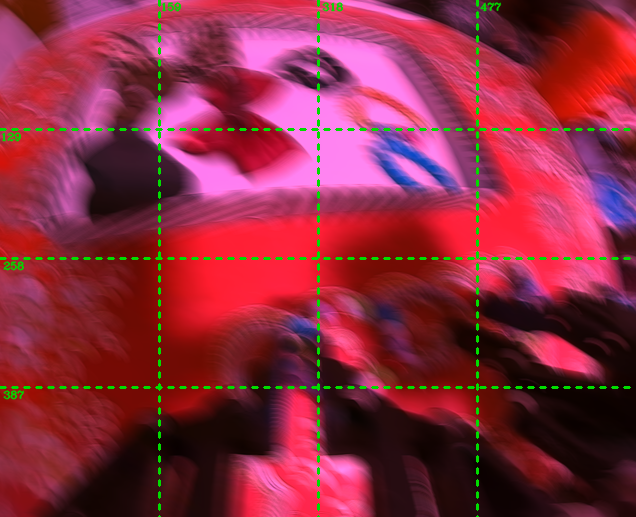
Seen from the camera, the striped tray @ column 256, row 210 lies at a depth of 14.9 cm.
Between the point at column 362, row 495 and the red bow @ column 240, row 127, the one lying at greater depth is the red bow @ column 240, row 127.
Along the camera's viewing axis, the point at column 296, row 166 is 18.6 cm out.
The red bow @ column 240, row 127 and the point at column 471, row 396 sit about 24.5 cm from each other.
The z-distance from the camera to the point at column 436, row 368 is 16.4 cm.
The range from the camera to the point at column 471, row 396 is 16.3 cm.
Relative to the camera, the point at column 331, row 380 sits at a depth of 8.5 cm.
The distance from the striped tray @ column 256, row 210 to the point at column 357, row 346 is 9.5 cm.
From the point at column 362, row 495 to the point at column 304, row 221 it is 17.7 cm.
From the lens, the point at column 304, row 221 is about 17.5 cm away.
